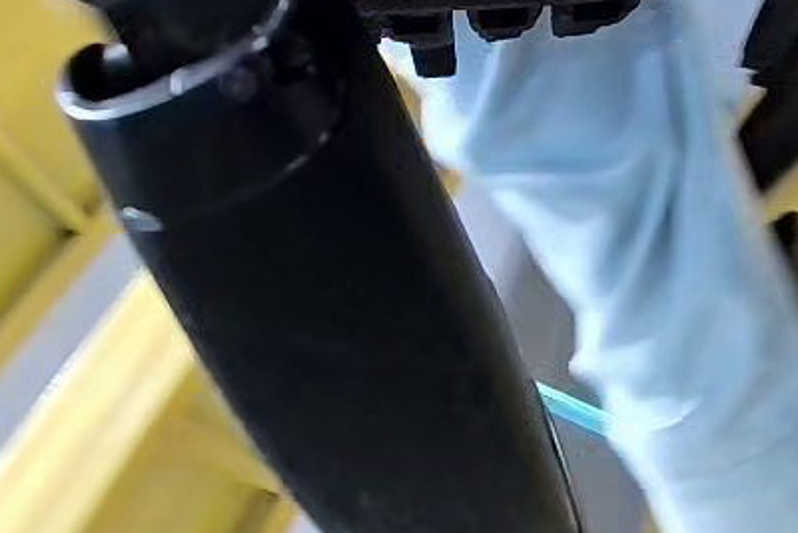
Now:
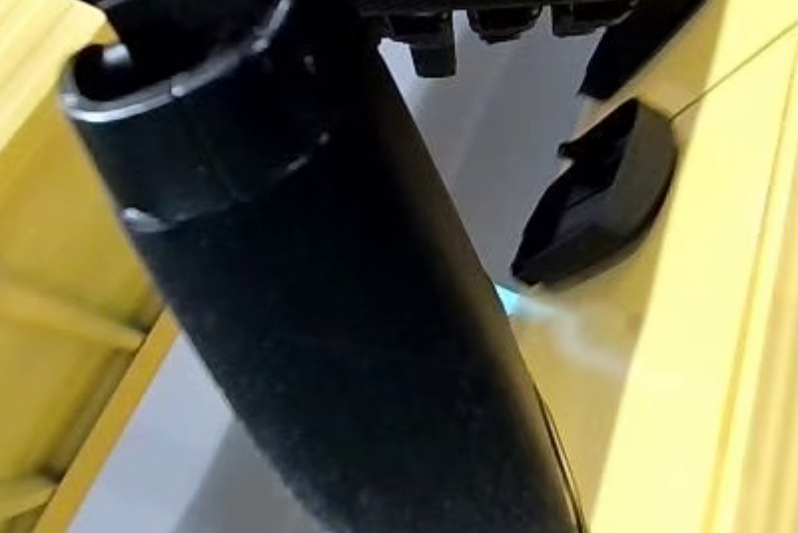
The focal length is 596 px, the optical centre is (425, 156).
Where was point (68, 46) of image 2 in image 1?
hidden
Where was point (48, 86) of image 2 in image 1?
hidden
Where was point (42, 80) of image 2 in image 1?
hidden
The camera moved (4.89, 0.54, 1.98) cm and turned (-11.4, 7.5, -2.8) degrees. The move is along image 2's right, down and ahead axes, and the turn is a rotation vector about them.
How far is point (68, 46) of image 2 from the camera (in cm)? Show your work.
Match in image 1: hidden, so can't triangulate
Depth by eye ≈ 27.6 cm
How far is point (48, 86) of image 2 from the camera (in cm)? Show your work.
Match in image 1: hidden, so can't triangulate
Depth by eye ≈ 27.0 cm
